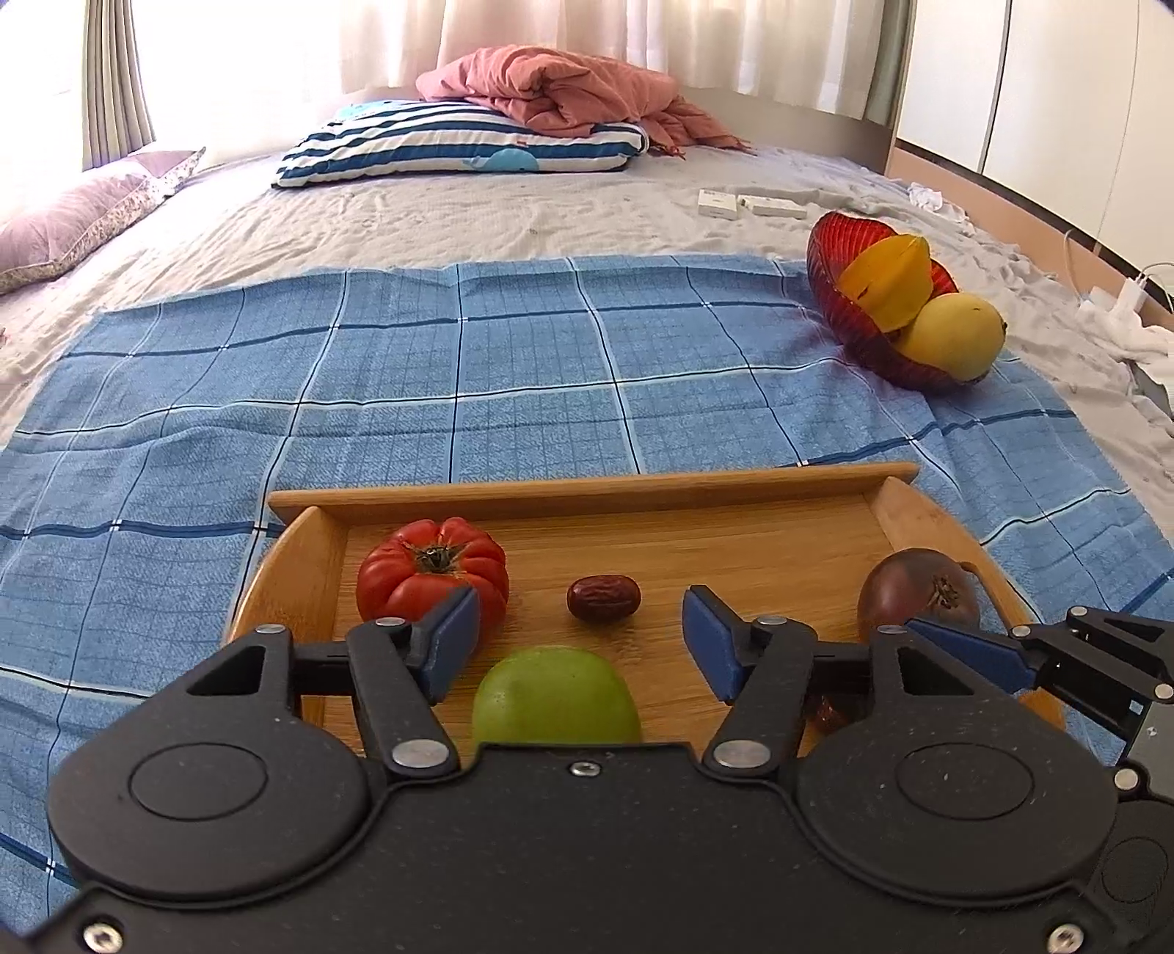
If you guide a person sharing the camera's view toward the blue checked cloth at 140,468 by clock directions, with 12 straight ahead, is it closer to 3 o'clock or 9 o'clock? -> 9 o'clock
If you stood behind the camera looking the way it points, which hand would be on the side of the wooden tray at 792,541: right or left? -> Right
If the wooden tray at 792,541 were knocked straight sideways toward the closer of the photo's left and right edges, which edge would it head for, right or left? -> Right
